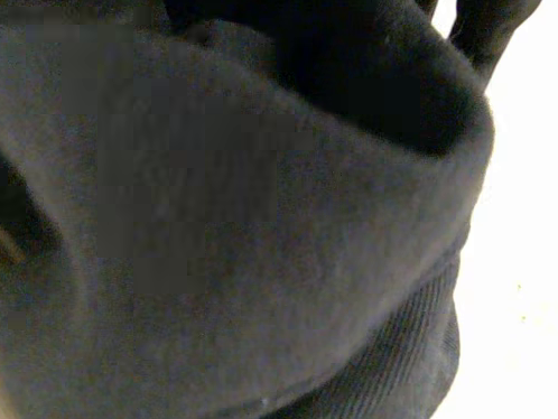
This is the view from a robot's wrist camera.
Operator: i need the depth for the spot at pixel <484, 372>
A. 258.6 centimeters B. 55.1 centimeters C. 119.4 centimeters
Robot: B
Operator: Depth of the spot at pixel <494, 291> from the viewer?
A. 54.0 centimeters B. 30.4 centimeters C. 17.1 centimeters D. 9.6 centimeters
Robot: A
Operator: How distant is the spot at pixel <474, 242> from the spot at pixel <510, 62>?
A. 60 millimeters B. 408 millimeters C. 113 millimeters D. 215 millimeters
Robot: D
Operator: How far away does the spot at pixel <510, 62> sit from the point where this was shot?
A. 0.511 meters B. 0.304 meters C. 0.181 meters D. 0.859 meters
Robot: A
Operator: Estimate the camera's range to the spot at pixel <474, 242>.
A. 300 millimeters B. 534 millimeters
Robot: B
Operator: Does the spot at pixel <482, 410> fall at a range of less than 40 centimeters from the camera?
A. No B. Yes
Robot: A
